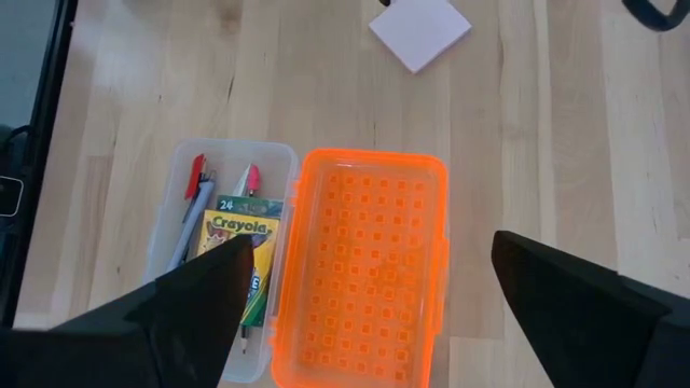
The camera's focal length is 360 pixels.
1. Side of the yellow-green crayon box at column 262, row 239 with respect to the end effector: left or right?
Options: left | right
left
2. Current distance from fingertips to the lid at column 366, row 266?
Options: 425 millimeters | 230 millimeters
230 millimeters
3. If I'm looking through this camera, how far away is the yellow-green crayon box at column 262, row 239?
Options: 323 millimeters | 156 millimeters
323 millimeters
